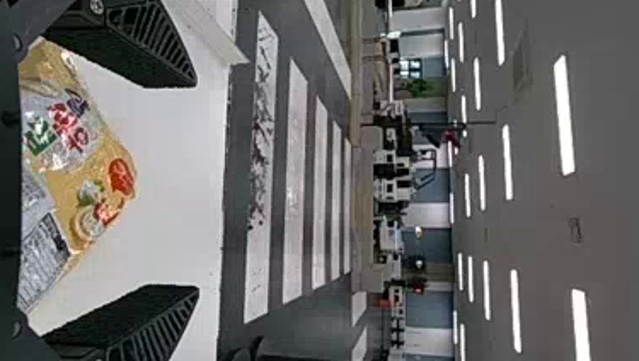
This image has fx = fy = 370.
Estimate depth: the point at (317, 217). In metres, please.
4.32 meters
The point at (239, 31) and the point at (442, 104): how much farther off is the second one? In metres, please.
12.52 meters
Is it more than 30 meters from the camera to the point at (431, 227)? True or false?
false
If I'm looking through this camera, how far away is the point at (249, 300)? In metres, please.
2.53 meters
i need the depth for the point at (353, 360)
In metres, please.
6.52 meters
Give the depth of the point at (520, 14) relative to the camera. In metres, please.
5.43 meters
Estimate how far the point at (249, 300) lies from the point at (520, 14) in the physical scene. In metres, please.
5.62 meters
